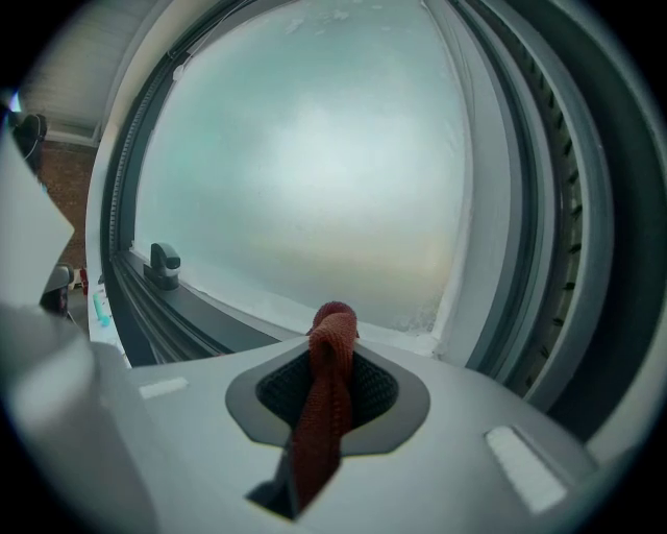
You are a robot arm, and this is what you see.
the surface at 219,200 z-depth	0.16 meters
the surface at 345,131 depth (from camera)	0.12 meters
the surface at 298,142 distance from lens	0.13 meters
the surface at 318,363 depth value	0.08 meters
